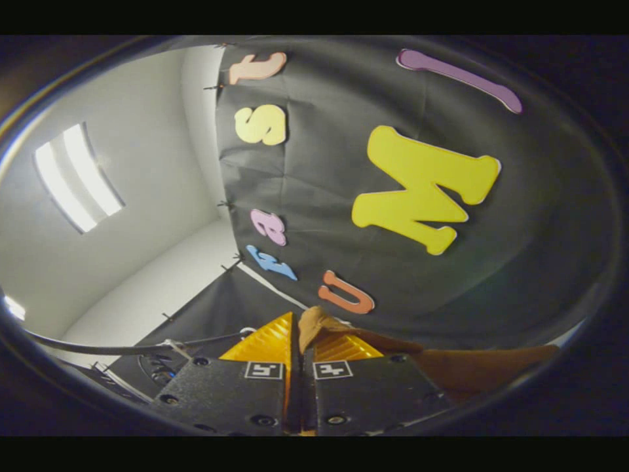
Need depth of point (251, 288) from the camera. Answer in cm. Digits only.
141.9
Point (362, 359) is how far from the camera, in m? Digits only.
0.072
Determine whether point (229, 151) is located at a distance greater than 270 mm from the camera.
yes
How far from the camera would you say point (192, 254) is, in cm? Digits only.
166.9
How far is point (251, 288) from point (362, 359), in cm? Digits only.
147.7
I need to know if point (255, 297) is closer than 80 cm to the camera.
no
